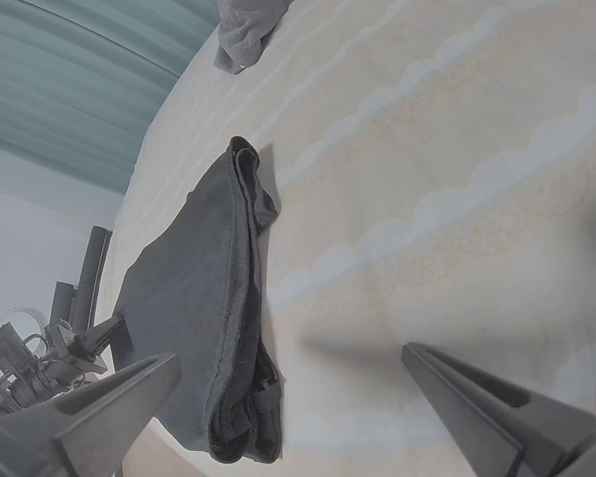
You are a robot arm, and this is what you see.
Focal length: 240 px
(1) What's the distance to the spot at pixel (276,85) from the camera position?
Solution: The camera is 22.0 cm from the spot at pixel (276,85).
(2) From where this photo was taken, how far away is the spot at pixel (494,297)?
Solution: The camera is 7.0 cm from the spot at pixel (494,297).
(3) Which one is more in the foreground, the spot at pixel (100,116) or the spot at pixel (304,430)?
Solution: The spot at pixel (304,430), it seems.
(4) what depth is the spot at pixel (424,404) at
Solution: 7.4 cm, roughly.
(5) nearer the camera? the spot at pixel (244,404) or the spot at pixel (417,403)
Solution: Closer: the spot at pixel (417,403)
(6) Using depth, how far is the spot at pixel (494,297) from the spot at pixel (244,404)?
Solution: That's roughly 13.0 cm.
